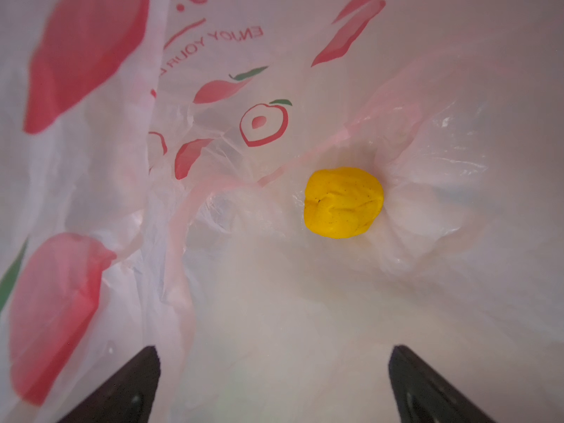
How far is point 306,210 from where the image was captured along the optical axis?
0.798ft

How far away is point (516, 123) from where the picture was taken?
0.188 m

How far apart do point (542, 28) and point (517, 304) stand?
18.9 centimetres

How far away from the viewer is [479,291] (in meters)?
0.188

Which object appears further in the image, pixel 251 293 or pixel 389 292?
pixel 251 293

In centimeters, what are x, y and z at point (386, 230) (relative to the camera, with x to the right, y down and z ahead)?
(10.9, 2.0, 25.1)

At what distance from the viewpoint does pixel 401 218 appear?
24.1 centimetres

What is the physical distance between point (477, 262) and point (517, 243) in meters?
0.028

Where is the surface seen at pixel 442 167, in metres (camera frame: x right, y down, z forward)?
(0.145, -0.036, 0.220)

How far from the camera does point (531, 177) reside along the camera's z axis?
178 mm

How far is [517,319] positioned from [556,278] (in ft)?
0.114

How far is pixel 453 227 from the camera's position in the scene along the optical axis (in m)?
0.208

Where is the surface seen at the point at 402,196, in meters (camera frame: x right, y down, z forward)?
(0.121, -0.014, 0.244)

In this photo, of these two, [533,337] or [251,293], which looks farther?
[251,293]

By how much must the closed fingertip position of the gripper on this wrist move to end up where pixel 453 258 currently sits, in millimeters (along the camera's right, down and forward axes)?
(148, -16, 112)

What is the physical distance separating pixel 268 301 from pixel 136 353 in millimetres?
186

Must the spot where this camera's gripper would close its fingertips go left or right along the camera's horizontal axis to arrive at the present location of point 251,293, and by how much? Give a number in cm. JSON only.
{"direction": "left", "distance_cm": 4.3}

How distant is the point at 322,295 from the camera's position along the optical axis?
296mm

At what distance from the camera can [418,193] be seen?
0.232 metres

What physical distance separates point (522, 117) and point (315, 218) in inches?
6.75

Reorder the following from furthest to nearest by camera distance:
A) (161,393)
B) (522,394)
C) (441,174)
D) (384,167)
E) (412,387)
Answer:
(161,393)
(384,167)
(441,174)
(522,394)
(412,387)

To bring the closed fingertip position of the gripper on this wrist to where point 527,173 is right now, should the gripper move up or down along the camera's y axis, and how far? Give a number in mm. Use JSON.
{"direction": "up", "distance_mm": 80}

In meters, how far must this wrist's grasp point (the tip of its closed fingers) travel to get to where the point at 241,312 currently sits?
0.266

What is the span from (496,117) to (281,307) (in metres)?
0.288

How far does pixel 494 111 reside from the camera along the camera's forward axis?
0.199 meters

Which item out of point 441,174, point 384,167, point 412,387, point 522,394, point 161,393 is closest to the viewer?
point 412,387

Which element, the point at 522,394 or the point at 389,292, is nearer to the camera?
the point at 522,394
